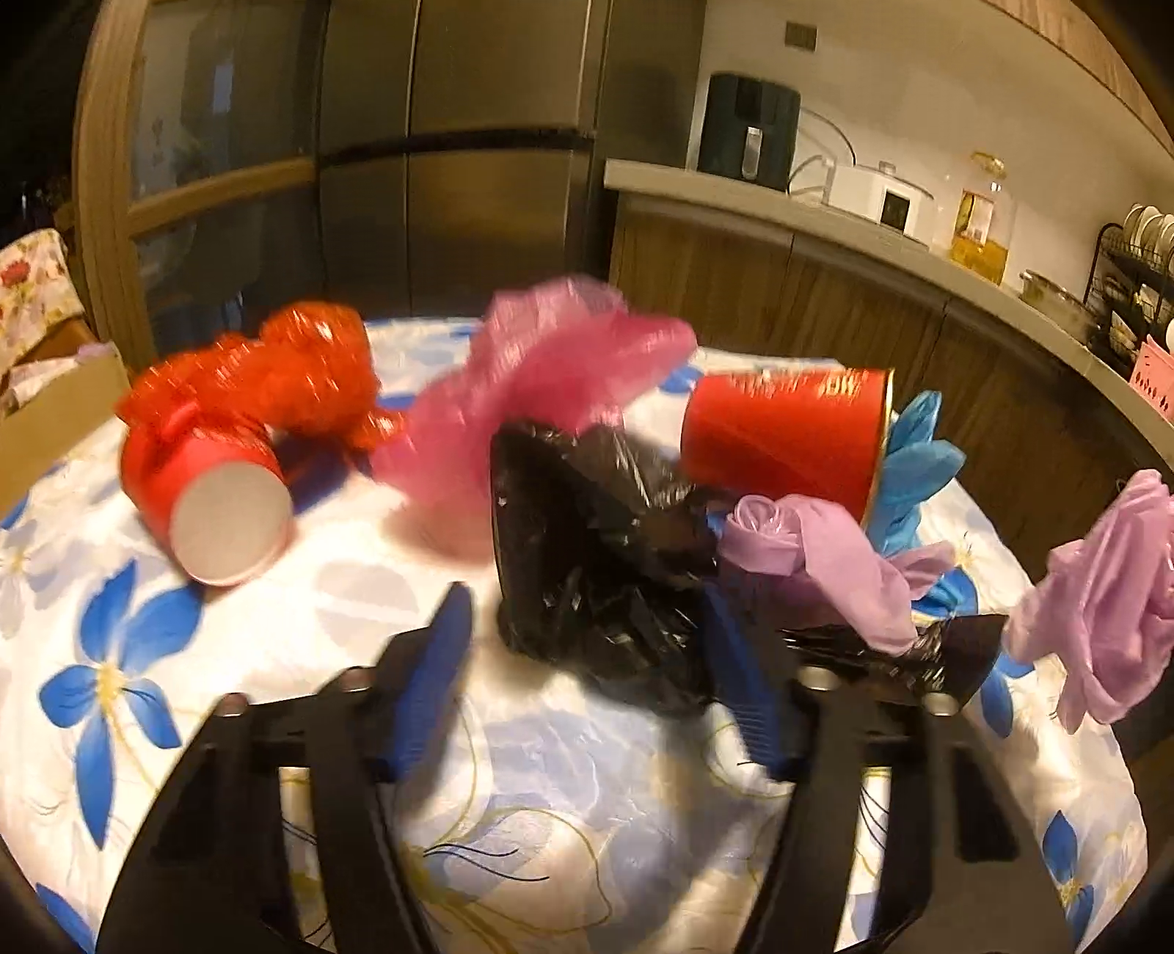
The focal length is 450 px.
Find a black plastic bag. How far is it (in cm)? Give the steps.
Location: (605, 548)
Opposite edges: (498, 568), (715, 568)
Size in the image = 715 - 498 = 217 px
True size ≈ 5.4 cm
Depth = focal length · true size / size in the image = 450 · 5.4 / 217 = 11.2 cm
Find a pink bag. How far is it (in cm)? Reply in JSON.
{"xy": [560, 352], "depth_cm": 13.8}
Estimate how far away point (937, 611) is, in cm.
15.8
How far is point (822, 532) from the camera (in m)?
0.114
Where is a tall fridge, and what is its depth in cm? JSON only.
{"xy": [470, 124], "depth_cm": 58.8}
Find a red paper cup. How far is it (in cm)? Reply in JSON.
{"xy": [772, 435], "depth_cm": 15.6}
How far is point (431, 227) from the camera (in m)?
0.741
